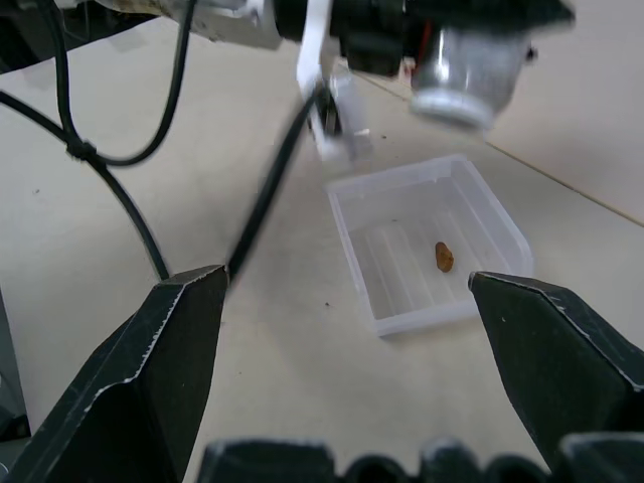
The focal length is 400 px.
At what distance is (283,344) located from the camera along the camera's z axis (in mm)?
238

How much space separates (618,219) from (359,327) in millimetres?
191

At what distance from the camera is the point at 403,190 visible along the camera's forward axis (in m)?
0.30

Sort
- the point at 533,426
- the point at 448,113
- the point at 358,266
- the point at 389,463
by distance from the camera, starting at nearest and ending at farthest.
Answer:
the point at 389,463 < the point at 533,426 < the point at 448,113 < the point at 358,266

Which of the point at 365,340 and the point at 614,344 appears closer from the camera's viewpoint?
the point at 614,344

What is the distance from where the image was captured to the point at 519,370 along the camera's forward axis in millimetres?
82

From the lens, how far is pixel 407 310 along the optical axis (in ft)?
0.79

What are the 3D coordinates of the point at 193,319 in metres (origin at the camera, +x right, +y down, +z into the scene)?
(-0.024, 0.015, 0.077)

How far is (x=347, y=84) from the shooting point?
0.18 meters

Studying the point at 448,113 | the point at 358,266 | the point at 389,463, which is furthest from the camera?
the point at 358,266

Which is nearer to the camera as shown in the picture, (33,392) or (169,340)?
(169,340)

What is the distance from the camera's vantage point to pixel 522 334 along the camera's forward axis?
0.08 m

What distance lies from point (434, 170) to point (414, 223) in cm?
4.3

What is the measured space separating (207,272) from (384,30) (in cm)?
15.4

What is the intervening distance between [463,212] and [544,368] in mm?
222

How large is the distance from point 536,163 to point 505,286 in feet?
0.88

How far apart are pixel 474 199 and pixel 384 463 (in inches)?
9.82

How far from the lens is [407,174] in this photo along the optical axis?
0.948ft

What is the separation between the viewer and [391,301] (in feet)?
0.81

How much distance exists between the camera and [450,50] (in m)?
0.18

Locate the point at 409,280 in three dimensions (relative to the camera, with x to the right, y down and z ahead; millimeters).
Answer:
(59, 25, 257)

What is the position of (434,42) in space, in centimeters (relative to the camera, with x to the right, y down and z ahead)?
(5.4, -9.2, 18.3)
